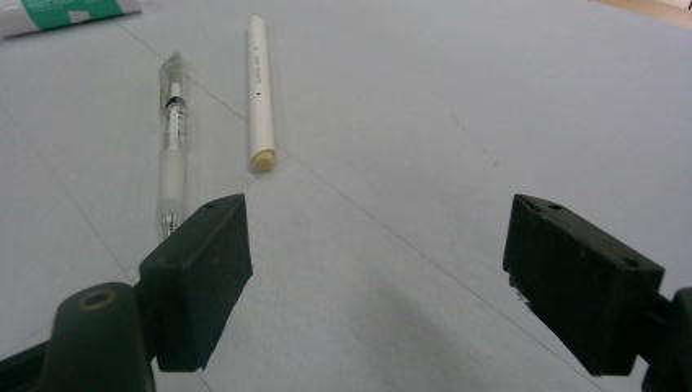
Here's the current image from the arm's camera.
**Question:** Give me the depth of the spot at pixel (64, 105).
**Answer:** About 212 millimeters from the camera.

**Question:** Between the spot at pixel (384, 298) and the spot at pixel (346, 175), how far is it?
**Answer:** approx 65 millimeters

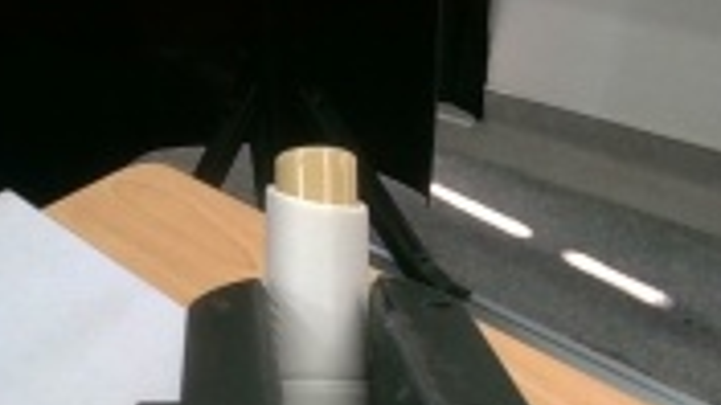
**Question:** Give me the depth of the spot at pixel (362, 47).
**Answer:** About 1307 millimeters from the camera.

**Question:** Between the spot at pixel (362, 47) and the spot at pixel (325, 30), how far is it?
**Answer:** approx 66 millimeters

